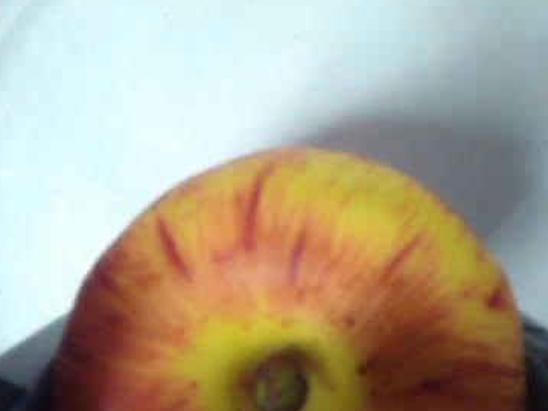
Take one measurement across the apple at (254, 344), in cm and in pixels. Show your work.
Real span ≈ 6.0 cm
Endpoints: (61, 344), (521, 344)
Span in the image = 521 - 61 = 460 px
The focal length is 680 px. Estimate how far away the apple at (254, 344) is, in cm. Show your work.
Distance from the camera = focal length × real span / span in the image = 680 × 6.0 / 460 = 8.9 cm
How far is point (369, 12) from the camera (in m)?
0.14
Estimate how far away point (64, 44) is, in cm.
14.4
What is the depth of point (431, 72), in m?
0.14
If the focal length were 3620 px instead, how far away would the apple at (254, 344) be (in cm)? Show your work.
Distance from the camera = focal length × real span / span in the image = 3620 × 6.0 / 460 = 47.2 cm
